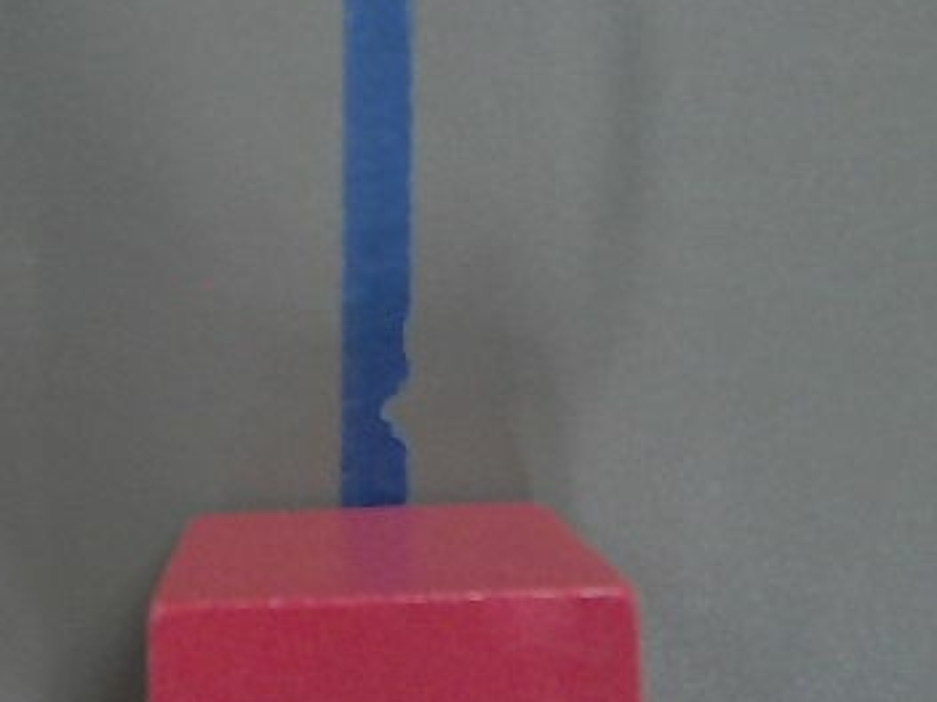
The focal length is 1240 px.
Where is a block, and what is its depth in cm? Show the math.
Position in the image: (391, 663)
Edge pixels: (150, 663), (636, 663)
Apparent size = 636 − 150 = 486 px
Actual size ≈ 5.2 cm
Depth = focal length × actual size / apparent size = 1240 × 5.2 / 486 = 13.3 cm
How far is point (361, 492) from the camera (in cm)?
18.1
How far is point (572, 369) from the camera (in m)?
0.18
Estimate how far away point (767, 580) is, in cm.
18.0
